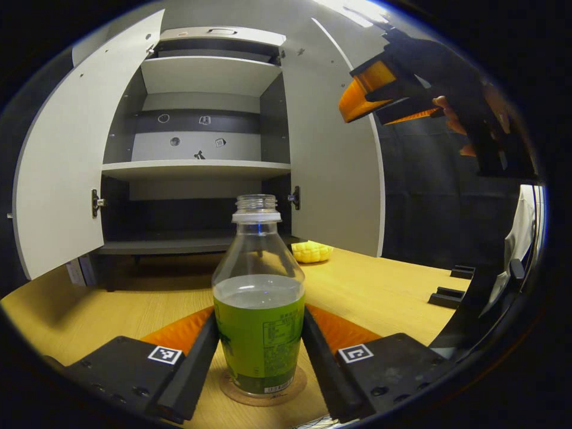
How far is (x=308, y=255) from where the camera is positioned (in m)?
0.611

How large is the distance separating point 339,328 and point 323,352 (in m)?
0.029

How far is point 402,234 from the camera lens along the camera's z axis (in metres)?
1.019

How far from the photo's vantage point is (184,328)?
0.088 meters

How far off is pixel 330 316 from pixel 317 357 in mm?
43

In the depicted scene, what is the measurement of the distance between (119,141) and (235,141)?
436mm

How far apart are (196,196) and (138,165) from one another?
0.300 meters

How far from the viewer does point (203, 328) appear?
0.093m

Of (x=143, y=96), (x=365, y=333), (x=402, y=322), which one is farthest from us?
(x=143, y=96)

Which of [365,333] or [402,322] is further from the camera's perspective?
[402,322]

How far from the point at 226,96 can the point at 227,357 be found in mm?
911

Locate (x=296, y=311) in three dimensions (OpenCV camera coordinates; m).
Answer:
(0.008, 0.068, 0.104)

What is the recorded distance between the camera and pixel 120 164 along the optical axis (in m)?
0.281

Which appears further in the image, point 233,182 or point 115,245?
point 233,182

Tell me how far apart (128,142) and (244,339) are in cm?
70.7

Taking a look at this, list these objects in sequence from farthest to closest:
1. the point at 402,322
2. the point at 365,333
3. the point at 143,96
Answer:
the point at 143,96, the point at 402,322, the point at 365,333

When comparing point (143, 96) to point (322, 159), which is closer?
point (322, 159)

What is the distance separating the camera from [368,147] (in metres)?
0.267

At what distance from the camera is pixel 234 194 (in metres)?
0.662

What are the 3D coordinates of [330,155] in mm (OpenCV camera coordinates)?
(90, -128, 348)

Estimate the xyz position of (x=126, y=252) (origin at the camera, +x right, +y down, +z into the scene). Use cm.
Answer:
(-33.8, 9.5, 29.6)

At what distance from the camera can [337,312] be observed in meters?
0.331

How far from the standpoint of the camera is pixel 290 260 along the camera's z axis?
117 mm
